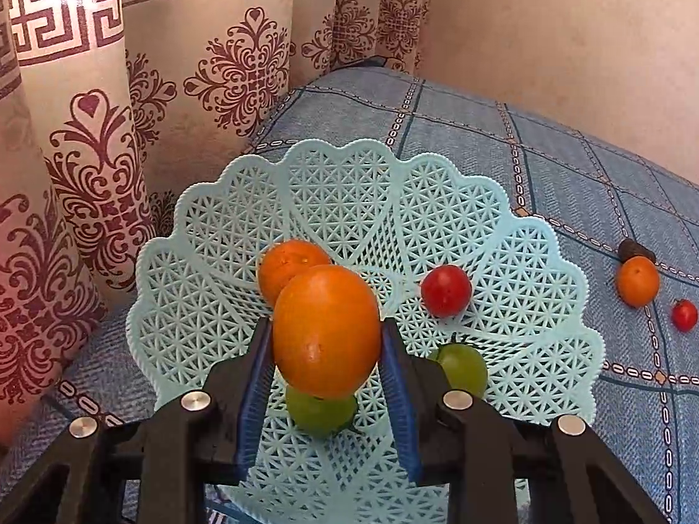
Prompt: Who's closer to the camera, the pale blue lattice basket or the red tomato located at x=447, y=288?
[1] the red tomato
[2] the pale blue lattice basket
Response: [1]

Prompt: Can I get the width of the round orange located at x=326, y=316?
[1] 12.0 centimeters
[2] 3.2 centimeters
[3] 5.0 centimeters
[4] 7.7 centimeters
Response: [2]

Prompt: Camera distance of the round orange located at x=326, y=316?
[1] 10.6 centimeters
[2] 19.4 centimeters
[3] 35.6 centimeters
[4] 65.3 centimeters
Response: [1]

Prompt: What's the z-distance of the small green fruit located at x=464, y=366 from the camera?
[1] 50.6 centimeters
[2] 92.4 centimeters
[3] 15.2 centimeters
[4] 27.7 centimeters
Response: [3]

